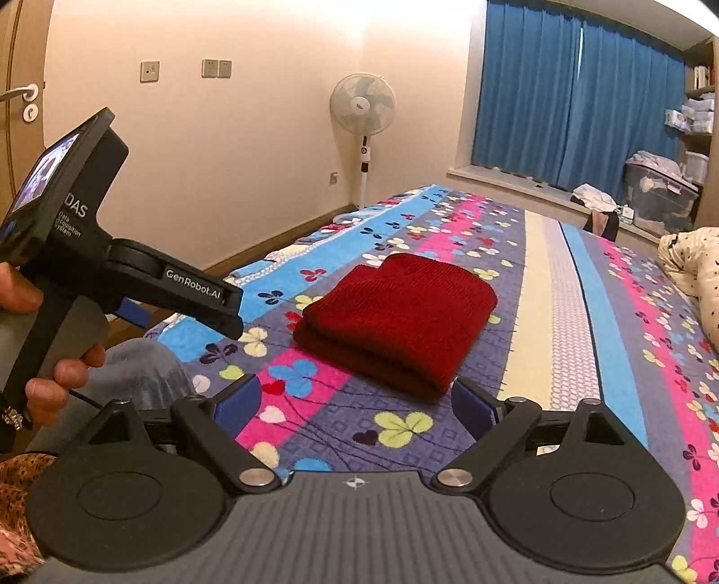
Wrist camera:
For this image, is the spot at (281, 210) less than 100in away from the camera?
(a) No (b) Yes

b

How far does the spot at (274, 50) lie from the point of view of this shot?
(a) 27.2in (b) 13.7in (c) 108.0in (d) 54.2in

d

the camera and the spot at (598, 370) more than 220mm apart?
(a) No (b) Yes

b

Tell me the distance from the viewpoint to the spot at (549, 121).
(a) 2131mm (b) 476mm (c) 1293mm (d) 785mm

a

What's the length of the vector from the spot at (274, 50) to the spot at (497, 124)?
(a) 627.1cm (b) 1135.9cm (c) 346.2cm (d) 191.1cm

d

